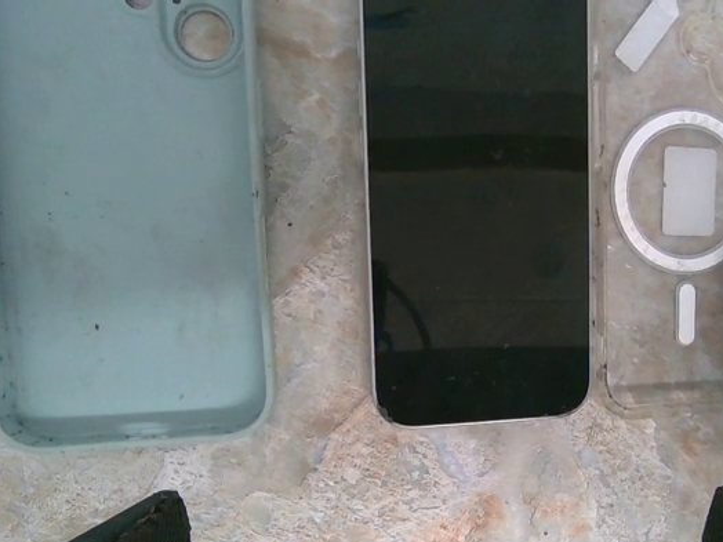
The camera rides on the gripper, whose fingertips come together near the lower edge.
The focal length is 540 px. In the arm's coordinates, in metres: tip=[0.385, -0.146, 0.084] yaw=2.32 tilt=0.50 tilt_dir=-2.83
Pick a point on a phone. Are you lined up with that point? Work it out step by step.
Phone: at (475, 86)
Going straight down, the gripper lands at: (389, 430)
Offset right in the image: about 0.027 m
Offset up in the image: about 0.105 m
Image right, in the arm's axes = (cos(yaw), sin(yaw)) = (cos(2.32), sin(2.32)) = (-0.681, 0.732)
Image up, in the arm's axes = (-sin(yaw), cos(yaw)) = (-0.732, -0.681)
Move = offset right * image right + offset up * image up = 0.027 * (-0.681, 0.732) + 0.105 * (-0.732, -0.681) = (-0.095, -0.052) m
Target = tip + move = (0.385, -0.146) + (-0.095, -0.052) = (0.290, -0.198) m
Distance to move = sqrt((-0.095)^2 + (-0.052)^2) = 0.108 m
Lined up (within 0.02 m)? 0.108 >= 0.02, so no
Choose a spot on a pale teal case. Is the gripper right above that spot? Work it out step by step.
Pale teal case: at (134, 331)
Going straight down, the gripper lands at: (389, 430)
Offset right in the image: about -0.073 m
Offset up in the image: about 0.033 m
Image right, in the arm's axes = (cos(yaw), sin(yaw)) = (cos(2.32), sin(2.32)) = (-0.681, 0.732)
Image up, in the arm's axes = (-sin(yaw), cos(yaw)) = (-0.732, -0.681)
Move = offset right * image right + offset up * image up = -0.073 * (-0.681, 0.732) + 0.033 * (-0.732, -0.681) = (0.026, -0.076) m
Target = tip + move = (0.385, -0.146) + (0.026, -0.076) = (0.411, -0.222) m
Distance to move = sqrt(0.026^2 + (-0.076)^2) = 0.080 m
Lined up (within 0.02 m)? 0.080 >= 0.02, so no
